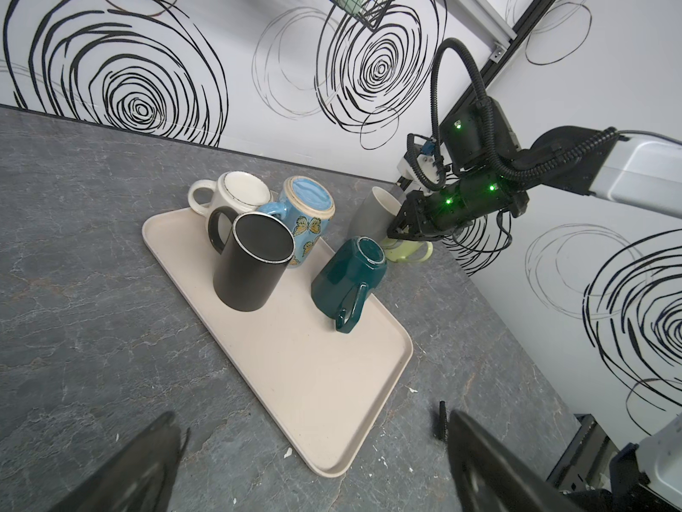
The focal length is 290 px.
From the camera's perspective, if the gripper moves sideways to knock the matte black cylindrical mug at pixel 257,249 aside, is the gripper side farthest from the matte black cylindrical mug at pixel 257,249 its left or right? -> right
If the dark teal mug at pixel 351,274 were slid left in the camera's view with the gripper held still, would the two get closer? -> yes
